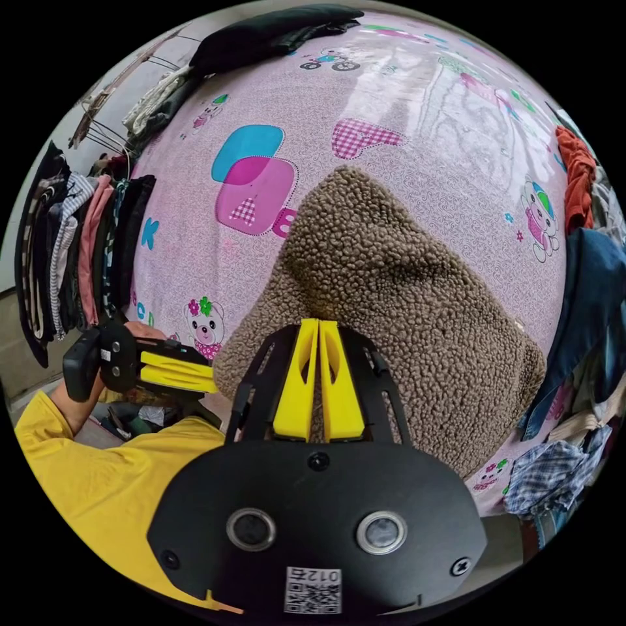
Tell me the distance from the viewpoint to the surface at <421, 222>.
7.3 inches
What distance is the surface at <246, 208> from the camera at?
9.7 inches
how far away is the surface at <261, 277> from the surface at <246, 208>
4.6 inches
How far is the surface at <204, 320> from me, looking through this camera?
12.2 inches
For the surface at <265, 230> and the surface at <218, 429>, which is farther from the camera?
the surface at <218, 429>
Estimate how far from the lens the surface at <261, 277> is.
10.2 inches
